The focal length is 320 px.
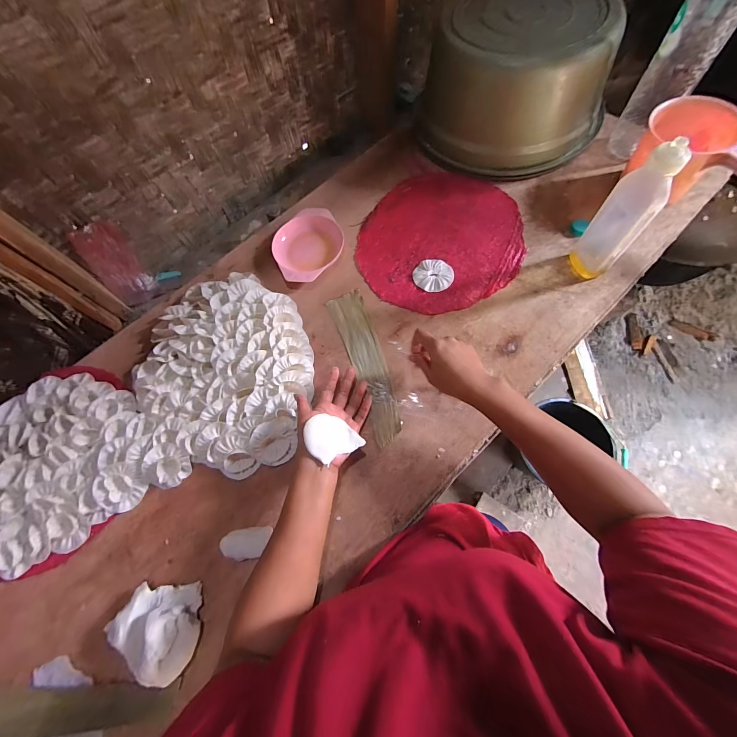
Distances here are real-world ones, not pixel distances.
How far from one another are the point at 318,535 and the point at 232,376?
0.300 meters

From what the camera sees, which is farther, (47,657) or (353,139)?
(353,139)

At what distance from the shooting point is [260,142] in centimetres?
78.1

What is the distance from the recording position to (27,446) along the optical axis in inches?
22.08

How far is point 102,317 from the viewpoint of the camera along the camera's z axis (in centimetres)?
70.3

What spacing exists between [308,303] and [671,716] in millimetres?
629

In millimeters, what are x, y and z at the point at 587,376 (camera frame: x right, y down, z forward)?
(995, 37, 1466)

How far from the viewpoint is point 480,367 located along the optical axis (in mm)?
438

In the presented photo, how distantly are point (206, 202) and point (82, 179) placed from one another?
0.785 ft

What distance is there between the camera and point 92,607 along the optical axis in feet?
1.523

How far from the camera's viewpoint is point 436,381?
0.450 m

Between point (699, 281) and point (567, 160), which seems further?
point (699, 281)

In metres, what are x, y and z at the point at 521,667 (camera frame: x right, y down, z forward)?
(0.096, 0.187, 0.202)

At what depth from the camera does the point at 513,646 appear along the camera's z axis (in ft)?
0.702

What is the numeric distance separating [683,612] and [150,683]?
53.5 cm

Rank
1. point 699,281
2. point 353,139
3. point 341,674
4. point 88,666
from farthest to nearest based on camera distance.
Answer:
point 699,281 > point 353,139 > point 88,666 > point 341,674

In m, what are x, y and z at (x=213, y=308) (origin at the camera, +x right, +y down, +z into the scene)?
(-0.297, -0.116, 0.618)

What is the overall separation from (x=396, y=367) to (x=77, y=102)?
0.695 metres

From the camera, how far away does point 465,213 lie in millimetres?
676

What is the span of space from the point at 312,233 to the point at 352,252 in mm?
100

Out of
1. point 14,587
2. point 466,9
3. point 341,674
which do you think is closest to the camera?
point 341,674

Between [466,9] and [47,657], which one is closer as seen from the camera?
[47,657]

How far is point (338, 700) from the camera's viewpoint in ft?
0.695
